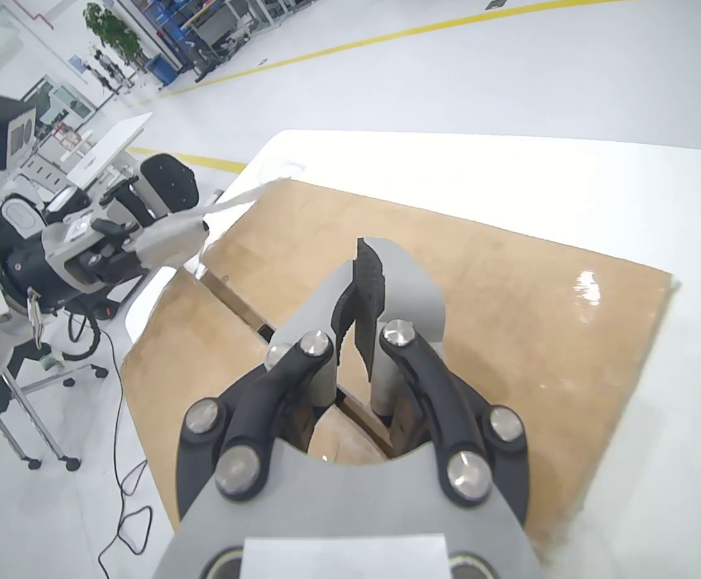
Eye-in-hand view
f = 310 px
[request] For this photo, is the spot at 623,107 or the white rectangular label at 343,569 closer to the camera? Tell me briefly.
[reply] Should be the white rectangular label at 343,569.
[request] For this photo, is the spot at 238,186 or the spot at 305,98 closer to the camera? Tell me briefly.
[reply] Should be the spot at 238,186.
[request] For this photo, is the spot at 316,243 or the spot at 114,340 closer to the camera? Tell me briefly.
[reply] Should be the spot at 316,243.
[request] For this photo, is the spot at 523,331 or the spot at 636,523 closer to the camera? Tell me briefly.
[reply] Should be the spot at 523,331.
